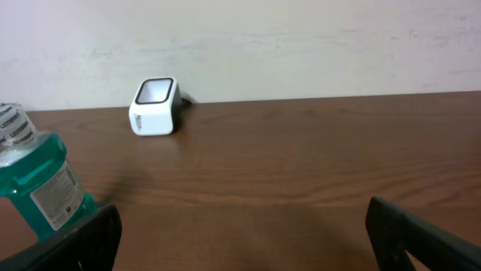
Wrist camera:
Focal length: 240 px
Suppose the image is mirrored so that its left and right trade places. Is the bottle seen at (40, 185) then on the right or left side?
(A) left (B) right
B
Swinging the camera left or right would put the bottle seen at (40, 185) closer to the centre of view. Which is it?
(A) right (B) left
B
